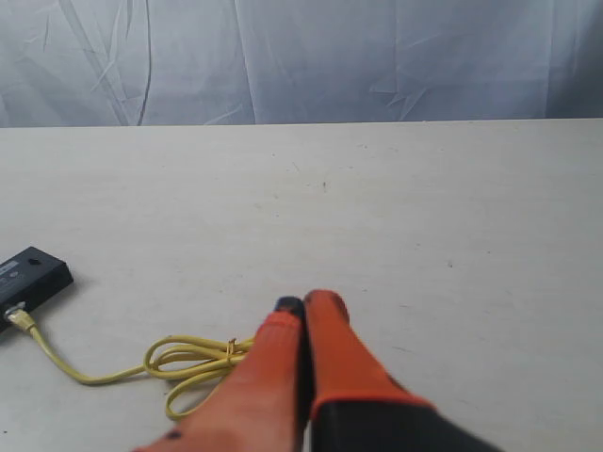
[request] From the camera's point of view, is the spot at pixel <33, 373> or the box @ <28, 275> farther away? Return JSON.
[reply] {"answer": "box @ <28, 275>"}
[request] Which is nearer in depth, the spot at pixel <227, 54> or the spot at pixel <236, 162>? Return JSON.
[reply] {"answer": "spot at pixel <236, 162>"}
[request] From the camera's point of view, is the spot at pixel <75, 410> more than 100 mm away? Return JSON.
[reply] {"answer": true}
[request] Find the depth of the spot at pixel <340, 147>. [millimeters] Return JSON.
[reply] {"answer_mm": 617}
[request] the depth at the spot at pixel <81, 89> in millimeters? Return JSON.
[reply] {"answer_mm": 891}
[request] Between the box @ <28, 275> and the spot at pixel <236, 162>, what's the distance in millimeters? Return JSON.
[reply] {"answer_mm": 278}
